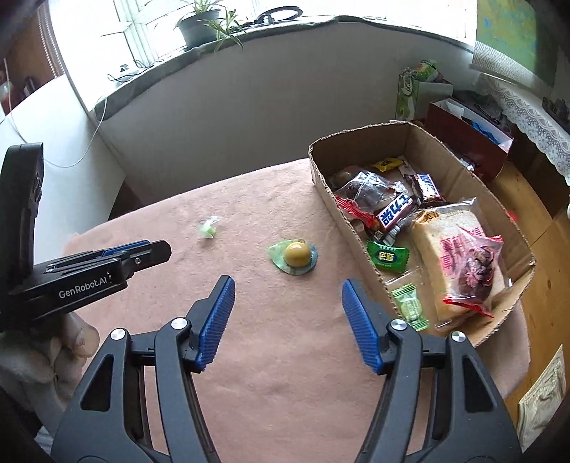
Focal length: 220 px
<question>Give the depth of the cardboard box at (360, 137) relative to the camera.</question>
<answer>approximately 26.1 centimetres</answer>
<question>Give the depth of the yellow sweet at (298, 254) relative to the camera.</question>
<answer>approximately 22.3 centimetres</answer>
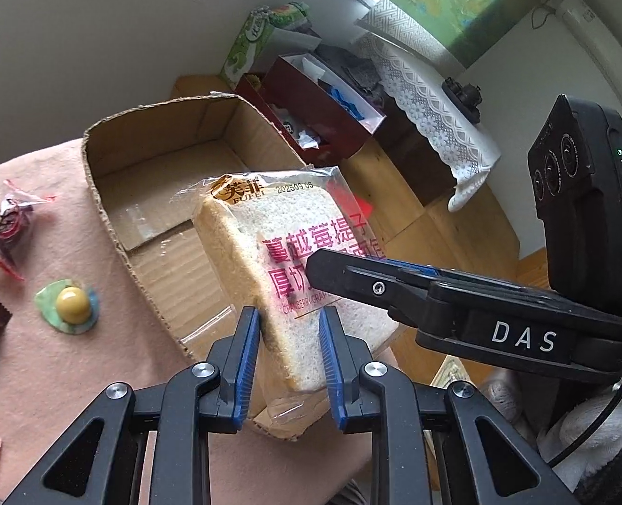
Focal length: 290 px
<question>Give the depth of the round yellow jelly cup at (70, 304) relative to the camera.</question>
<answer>approximately 14.5 centimetres</answer>
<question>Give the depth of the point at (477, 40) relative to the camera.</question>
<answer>approximately 124.3 centimetres</answer>
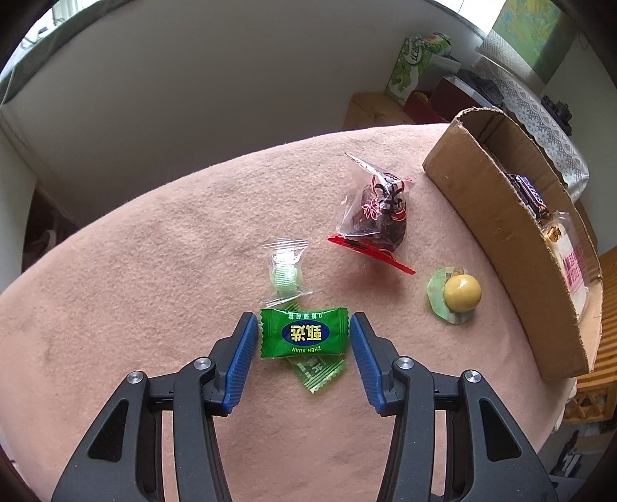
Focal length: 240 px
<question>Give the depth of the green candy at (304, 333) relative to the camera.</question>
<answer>approximately 11.4 centimetres</answer>
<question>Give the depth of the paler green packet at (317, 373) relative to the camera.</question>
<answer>approximately 11.6 centimetres</answer>
